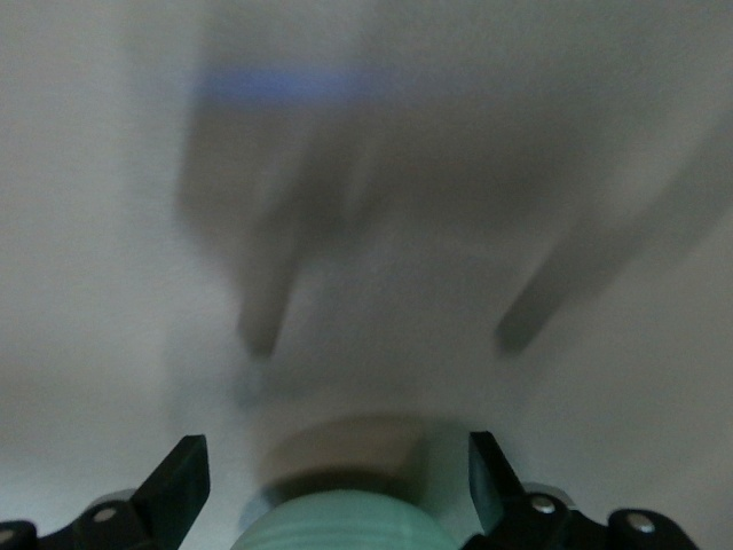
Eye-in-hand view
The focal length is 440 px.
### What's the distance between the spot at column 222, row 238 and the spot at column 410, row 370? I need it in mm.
85 mm.

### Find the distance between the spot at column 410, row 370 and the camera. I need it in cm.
17.0 cm.

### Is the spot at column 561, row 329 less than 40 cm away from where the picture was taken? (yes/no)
Yes.

